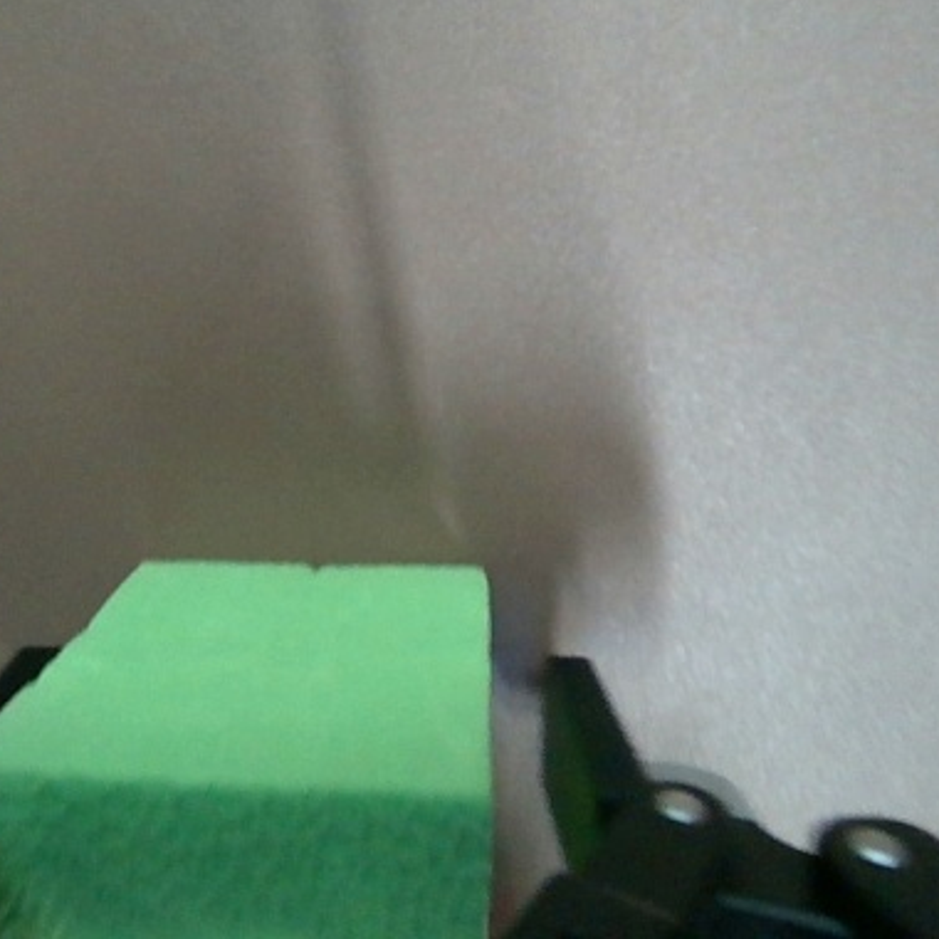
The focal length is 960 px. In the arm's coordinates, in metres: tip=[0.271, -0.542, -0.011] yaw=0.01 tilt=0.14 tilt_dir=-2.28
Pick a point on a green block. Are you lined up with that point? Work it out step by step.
Green block: at (260, 742)
Going straight down, the gripper lands at: (305, 718)
Offset right in the picture ~ 0.004 m
Offset up in the picture ~ 0.030 m (as if seen from straight overhead; perspective puts the point's pixel below the landing spot)
Picture right, in the arm's axes = (cos(yaw), sin(yaw)) = (cos(0.01), sin(0.01)) = (1.000, 0.010)
Picture up, in the arm's axes = (-sin(yaw), cos(yaw)) = (-0.010, 1.000)
Move = offset right * picture right + offset up * picture up = 0.004 * (1.000, 0.010) + 0.030 * (-0.010, 1.000) = (0.004, 0.030) m
Target = tip + move = (0.271, -0.542) + (0.004, 0.030) = (0.275, -0.512) m
Distance to move = sqrt(0.004**2 + 0.030**2) = 0.030 m
Lined up (within 0.02 m)? 0.030 >= 0.02, so no
